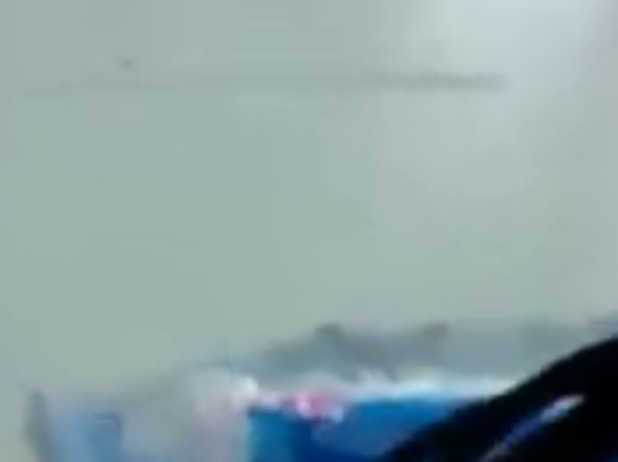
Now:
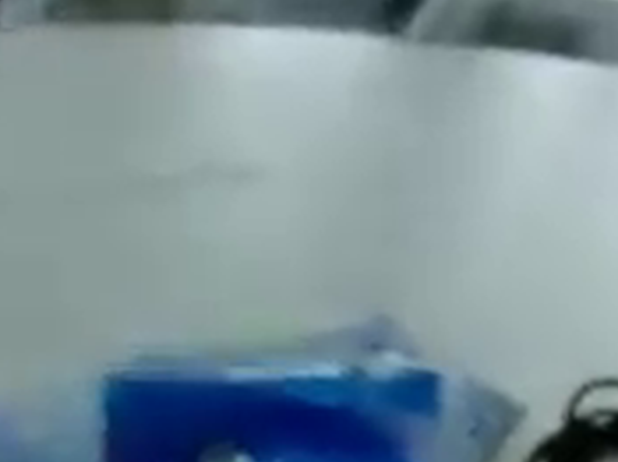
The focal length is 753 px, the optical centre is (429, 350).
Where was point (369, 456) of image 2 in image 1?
out of view
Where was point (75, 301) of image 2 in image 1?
[242, 232]
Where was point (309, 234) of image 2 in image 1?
[541, 176]
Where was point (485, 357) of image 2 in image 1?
out of view
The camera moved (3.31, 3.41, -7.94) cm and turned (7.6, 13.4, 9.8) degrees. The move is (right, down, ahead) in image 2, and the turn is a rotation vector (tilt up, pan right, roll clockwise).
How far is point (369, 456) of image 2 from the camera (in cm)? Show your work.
In image 1: out of view, so can't triangulate
Estimated depth ≈ 27.1 cm
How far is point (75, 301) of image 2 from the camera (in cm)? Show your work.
In image 1: (242, 232)
Lens distortion: too large to triangulate
Estimated depth ≈ 35.4 cm
